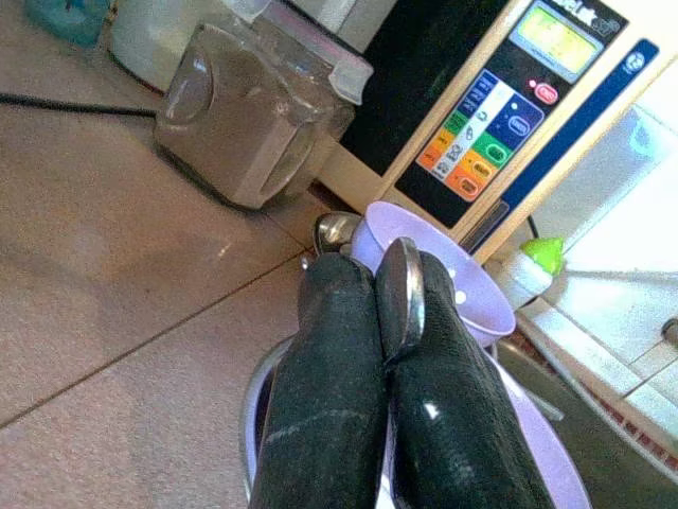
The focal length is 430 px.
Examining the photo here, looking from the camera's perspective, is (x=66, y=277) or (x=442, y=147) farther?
(x=442, y=147)

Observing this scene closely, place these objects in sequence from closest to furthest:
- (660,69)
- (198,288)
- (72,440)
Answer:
(72,440)
(198,288)
(660,69)

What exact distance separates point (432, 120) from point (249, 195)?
186 mm

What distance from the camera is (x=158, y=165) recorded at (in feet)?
1.06

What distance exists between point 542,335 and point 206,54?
0.51m

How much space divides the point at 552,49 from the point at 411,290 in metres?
0.36

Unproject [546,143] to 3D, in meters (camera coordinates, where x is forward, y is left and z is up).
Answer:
(0.369, -0.179, 0.096)

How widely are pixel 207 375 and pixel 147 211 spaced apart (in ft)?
0.41

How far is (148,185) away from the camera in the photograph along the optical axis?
0.972ft

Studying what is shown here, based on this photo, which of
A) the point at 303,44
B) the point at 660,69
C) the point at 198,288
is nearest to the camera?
the point at 198,288

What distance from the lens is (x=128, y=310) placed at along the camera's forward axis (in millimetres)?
206

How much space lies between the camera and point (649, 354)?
541mm

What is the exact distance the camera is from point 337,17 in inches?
10.78

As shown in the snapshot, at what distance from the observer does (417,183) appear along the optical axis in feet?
1.34

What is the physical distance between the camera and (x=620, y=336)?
546 millimetres

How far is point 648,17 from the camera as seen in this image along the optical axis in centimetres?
32.4

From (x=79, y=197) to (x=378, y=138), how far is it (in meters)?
0.26

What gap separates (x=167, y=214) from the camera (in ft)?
0.93

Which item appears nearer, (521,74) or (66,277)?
(66,277)

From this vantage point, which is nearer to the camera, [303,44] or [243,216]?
[303,44]

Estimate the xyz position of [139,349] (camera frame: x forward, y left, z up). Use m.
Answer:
(0.193, 0.091, -0.044)

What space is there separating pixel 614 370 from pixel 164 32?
66.0 cm

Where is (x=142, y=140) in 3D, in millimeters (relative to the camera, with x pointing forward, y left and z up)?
(336, 157, 90)
